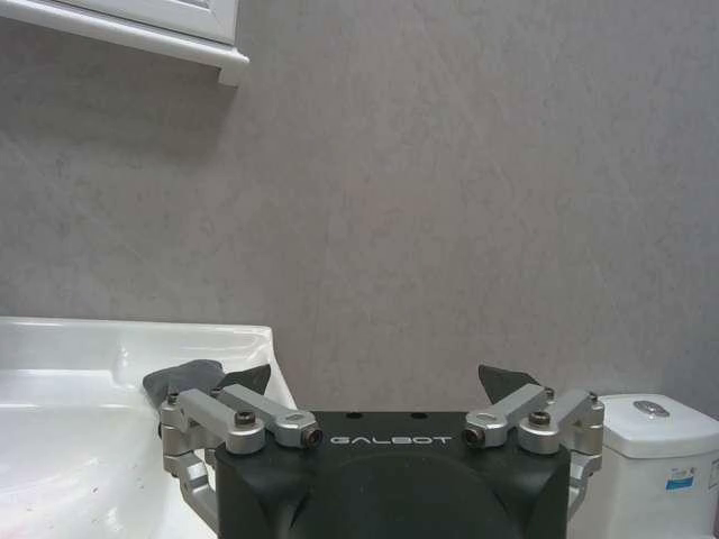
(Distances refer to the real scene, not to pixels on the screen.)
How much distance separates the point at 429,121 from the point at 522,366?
549mm

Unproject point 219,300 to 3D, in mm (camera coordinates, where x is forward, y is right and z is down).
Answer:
(696, -214, 44)

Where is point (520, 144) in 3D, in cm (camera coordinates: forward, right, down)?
(82.8, 31.6, -24.5)

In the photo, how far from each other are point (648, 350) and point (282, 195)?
3.118 feet

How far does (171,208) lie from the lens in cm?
64.6

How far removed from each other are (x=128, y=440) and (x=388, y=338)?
0.447 meters

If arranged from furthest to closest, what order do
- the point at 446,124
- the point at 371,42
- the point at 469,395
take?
the point at 469,395
the point at 446,124
the point at 371,42

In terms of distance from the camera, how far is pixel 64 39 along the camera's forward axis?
22.24 inches

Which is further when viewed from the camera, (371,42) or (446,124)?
(446,124)

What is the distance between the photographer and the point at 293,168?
27.40 inches

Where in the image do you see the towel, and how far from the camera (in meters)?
(185,376), 0.566 meters

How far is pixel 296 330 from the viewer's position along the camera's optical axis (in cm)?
74.9

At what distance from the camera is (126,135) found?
0.608 m

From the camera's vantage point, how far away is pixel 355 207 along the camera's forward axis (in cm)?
74.3

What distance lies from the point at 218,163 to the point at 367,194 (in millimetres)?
246

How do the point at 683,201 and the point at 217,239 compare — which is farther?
the point at 683,201

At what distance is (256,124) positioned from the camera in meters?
0.664

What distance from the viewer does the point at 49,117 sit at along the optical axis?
1.883ft
